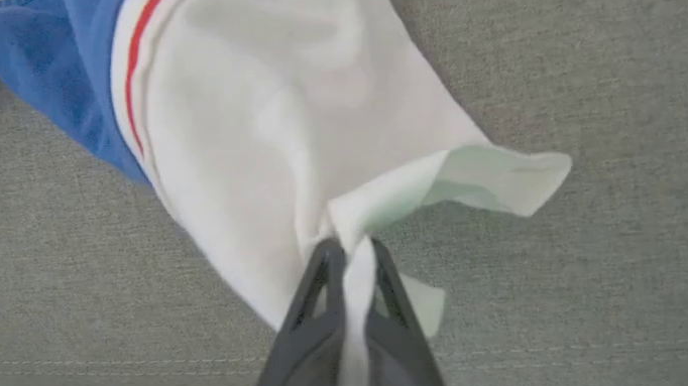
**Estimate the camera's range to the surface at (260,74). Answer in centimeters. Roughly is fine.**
12 cm

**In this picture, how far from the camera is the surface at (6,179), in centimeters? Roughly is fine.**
21 cm

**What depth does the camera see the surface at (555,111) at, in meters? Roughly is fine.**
0.15 m

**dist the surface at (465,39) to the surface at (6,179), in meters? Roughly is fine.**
0.19 m

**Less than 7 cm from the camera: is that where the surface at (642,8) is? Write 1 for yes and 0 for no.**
0

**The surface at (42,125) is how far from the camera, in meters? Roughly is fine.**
0.20 m

